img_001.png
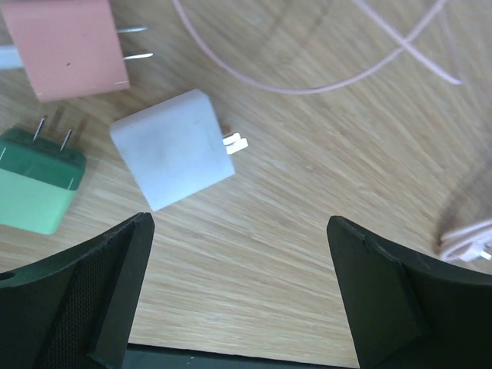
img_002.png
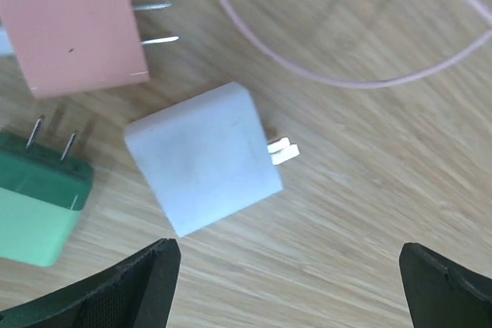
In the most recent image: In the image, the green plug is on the left.
